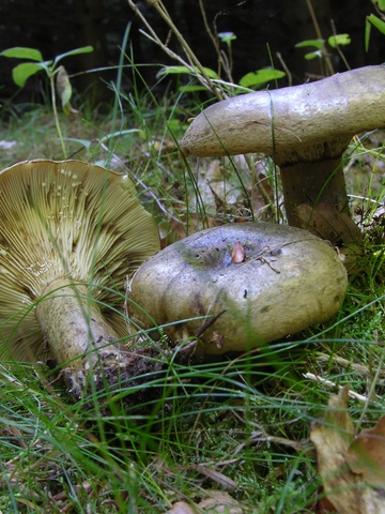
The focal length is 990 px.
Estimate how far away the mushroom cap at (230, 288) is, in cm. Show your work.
Edges: (134, 321), (338, 253)
Real size ≈ 9.1 cm
Size in pixels = sqrt((338 - 134)^2 + (321 - 253)^2) = 215 px
Depth = focal length * real size / size in pixels = 990 * 9.1 / 215 = 41.9 cm
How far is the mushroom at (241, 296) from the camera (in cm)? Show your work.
Edges: (133, 321), (338, 252)
Real size ≈ 9.1 cm
Size in pixels = sqrt((338 - 133)^2 + (321 - 252)^2) = 216 px
Depth = focal length * real size / size in pixels = 990 * 9.1 / 216 = 41.7 cm
